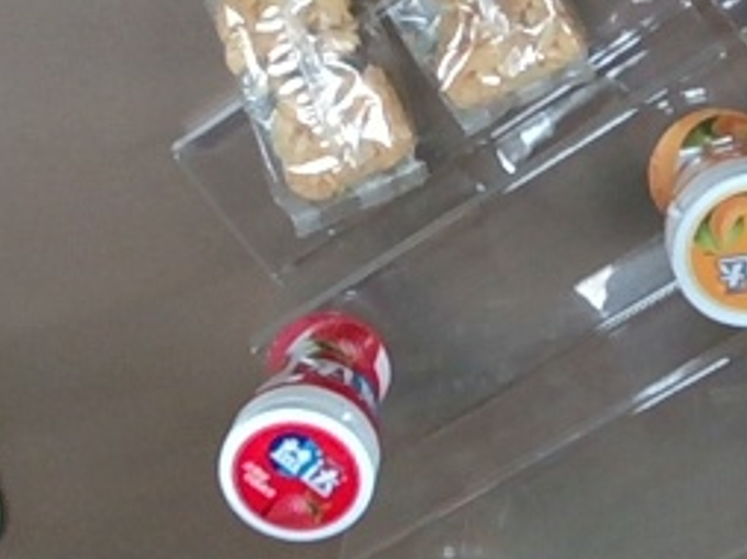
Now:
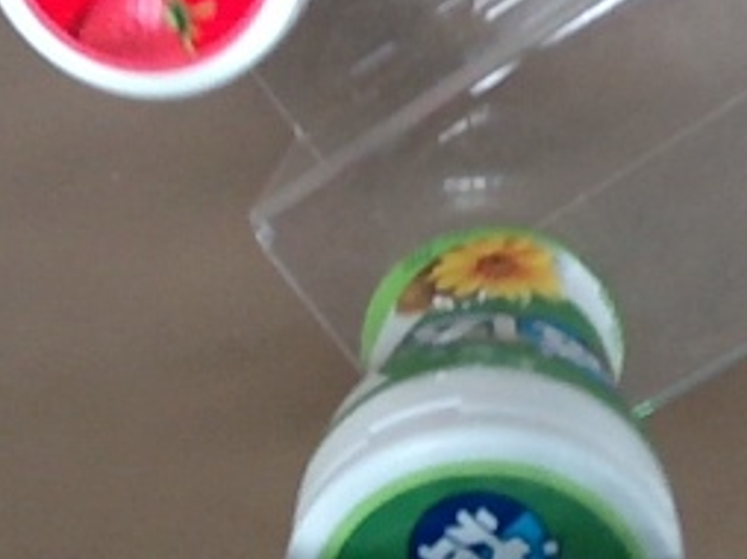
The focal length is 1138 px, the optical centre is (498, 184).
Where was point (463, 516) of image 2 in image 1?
out of view
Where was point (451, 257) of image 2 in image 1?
out of view
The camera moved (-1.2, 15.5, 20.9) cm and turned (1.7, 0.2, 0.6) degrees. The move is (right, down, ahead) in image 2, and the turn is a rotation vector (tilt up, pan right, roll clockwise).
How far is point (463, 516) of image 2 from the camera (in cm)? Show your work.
Same point in image 1: out of view, so can't triangulate
Depth: about 14.4 cm
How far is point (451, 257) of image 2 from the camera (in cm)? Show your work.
Same point in image 1: out of view, so can't triangulate
Depth: about 20.6 cm
